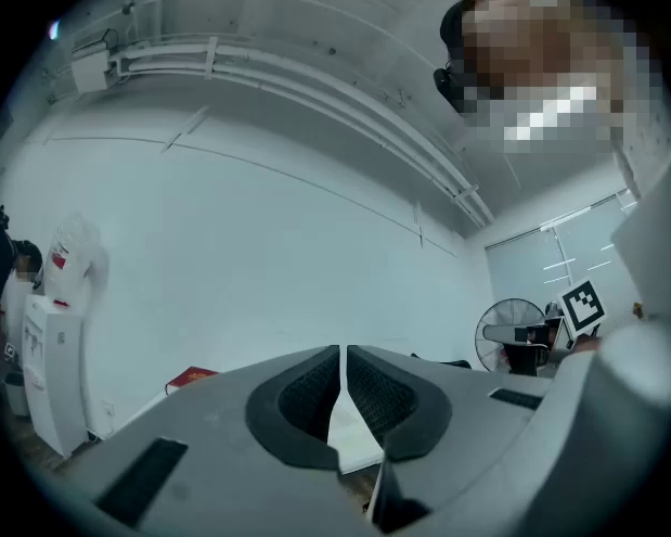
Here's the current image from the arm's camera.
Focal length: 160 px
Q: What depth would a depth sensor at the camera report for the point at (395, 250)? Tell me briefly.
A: It's about 5 ft away.
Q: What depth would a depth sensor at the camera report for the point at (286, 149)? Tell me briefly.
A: It's about 4 ft away.
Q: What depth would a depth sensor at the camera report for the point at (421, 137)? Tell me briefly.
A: It's about 4 ft away.
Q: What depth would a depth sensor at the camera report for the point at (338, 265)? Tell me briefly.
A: It's about 4 ft away.
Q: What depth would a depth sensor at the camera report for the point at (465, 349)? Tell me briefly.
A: It's about 5 ft away.
